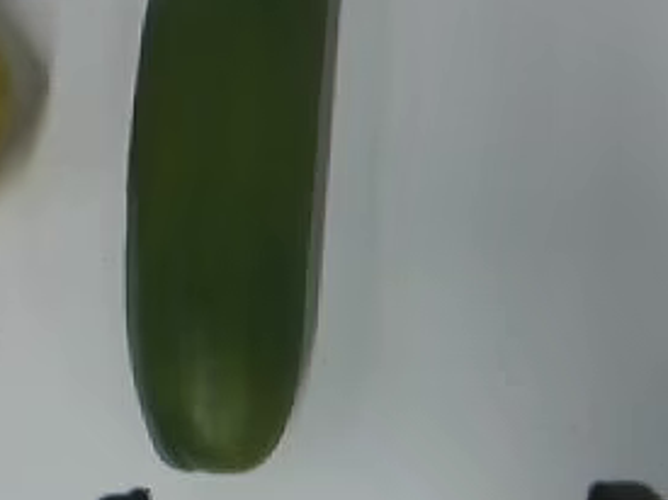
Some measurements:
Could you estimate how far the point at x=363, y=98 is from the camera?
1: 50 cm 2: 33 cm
2: 33 cm
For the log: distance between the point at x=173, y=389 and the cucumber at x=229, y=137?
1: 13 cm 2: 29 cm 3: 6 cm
3: 6 cm
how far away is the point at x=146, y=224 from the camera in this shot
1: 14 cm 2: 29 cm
2: 29 cm
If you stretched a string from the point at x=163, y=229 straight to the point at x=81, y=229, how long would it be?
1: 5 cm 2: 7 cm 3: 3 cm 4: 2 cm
1: 5 cm
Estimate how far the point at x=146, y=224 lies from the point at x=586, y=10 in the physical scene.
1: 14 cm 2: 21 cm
1: 14 cm
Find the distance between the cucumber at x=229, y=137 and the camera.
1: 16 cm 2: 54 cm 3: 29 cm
3: 29 cm
